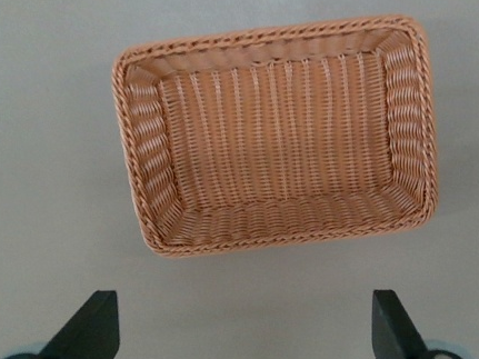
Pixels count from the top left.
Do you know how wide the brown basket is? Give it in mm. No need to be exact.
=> 334 millimeters.
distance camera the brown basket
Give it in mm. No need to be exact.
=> 527 millimeters.
